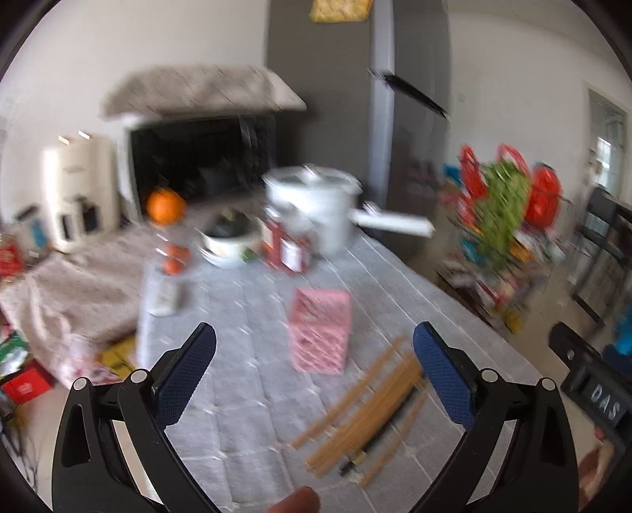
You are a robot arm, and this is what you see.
camera range to the pink holder @ (320, 331) ... 28.2 cm
farther of the surface at (402, 64) and the chopsticks @ (362, 410) ... the surface at (402, 64)
nearest to cam (the surface at (348, 239)|the surface at (453, 193)) ... the surface at (348, 239)
